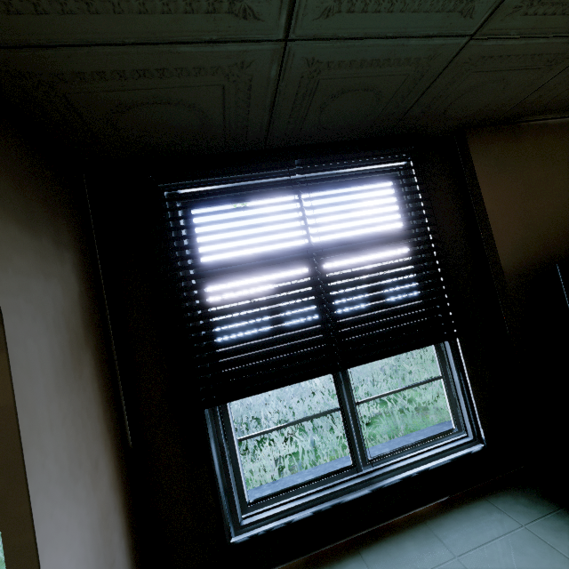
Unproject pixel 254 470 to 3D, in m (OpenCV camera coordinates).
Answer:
(-0.40, 2.48, 3.79)

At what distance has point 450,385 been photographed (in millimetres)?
2264

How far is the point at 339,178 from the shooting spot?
7.11 ft

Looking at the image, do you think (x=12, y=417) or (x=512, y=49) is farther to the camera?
(x=512, y=49)

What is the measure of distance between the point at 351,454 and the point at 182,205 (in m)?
2.15

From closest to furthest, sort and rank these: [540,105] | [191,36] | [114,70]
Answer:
[191,36] < [114,70] < [540,105]

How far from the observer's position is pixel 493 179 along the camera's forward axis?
7.88ft

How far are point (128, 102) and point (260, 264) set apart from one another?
3.73 ft

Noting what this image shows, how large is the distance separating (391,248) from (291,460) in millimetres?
3198

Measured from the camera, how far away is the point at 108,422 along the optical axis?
5.43 feet

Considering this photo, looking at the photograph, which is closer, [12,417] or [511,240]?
[12,417]

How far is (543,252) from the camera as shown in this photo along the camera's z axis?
241cm

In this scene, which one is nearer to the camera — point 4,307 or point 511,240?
point 4,307

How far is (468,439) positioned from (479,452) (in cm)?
15

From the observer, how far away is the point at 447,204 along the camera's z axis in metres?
2.41

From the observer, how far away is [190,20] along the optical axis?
3.58ft

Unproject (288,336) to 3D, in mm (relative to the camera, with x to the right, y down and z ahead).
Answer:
(28, 367, 2006)

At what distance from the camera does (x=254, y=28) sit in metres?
1.18

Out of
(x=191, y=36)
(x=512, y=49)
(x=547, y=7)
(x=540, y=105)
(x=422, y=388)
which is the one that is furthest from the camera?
(x=422, y=388)

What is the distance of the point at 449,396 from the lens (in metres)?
2.25

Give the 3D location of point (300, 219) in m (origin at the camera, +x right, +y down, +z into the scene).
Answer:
(0.11, -0.48, 2.09)

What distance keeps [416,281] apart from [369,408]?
11.5 ft

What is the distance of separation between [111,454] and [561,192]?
3976 mm
